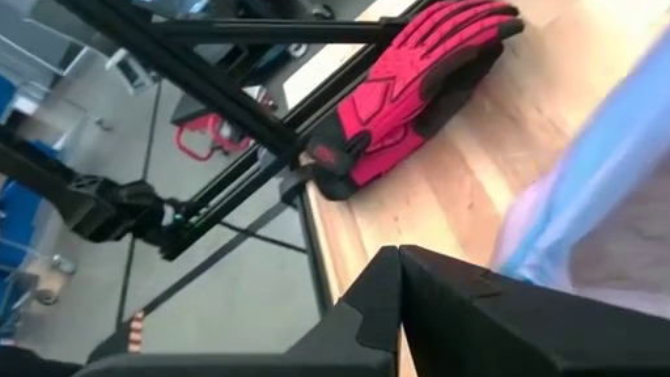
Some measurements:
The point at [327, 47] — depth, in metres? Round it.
Somewhere near 0.67 m.
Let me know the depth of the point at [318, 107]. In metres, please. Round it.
Roughly 0.60 m from the viewpoint.
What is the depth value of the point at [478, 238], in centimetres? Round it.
I'd say 35 cm.
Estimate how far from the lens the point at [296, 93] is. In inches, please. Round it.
It's roughly 26 in from the lens.
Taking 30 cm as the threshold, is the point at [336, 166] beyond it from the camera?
yes
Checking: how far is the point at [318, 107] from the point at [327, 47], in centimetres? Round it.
Roughly 14 cm.
